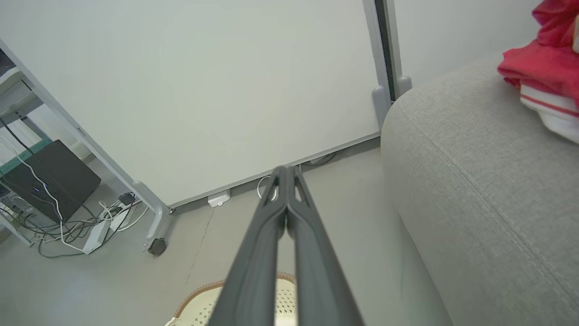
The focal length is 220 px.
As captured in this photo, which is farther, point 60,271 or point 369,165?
point 60,271

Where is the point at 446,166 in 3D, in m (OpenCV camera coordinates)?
(0.185, 0.006, 0.254)

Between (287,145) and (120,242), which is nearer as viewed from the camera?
(287,145)

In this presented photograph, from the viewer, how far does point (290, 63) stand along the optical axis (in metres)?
0.630

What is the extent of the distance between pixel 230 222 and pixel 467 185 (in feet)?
2.482

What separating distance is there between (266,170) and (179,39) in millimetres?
498

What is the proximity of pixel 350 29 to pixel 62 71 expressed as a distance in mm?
840

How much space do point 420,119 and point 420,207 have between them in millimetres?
129

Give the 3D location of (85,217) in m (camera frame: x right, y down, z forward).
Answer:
(-1.342, 0.369, 1.417)

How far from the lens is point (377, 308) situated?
1.471 ft

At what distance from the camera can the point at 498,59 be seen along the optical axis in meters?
0.335

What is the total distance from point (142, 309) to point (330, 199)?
0.696m

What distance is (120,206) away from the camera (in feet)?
4.147

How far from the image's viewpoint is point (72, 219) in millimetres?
1503

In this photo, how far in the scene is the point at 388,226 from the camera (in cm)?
57.6

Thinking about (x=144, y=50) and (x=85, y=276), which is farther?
(x=85, y=276)

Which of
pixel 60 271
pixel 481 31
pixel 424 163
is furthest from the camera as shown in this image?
pixel 60 271

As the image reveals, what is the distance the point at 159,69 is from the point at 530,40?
3.523 feet

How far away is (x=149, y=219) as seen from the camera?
1.087 meters

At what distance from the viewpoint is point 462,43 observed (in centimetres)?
60.3

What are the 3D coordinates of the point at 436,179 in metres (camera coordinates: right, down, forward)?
(0.179, 0.021, 0.264)

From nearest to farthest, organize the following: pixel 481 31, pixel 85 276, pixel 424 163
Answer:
pixel 424 163 → pixel 481 31 → pixel 85 276

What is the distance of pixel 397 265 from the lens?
19.58 inches
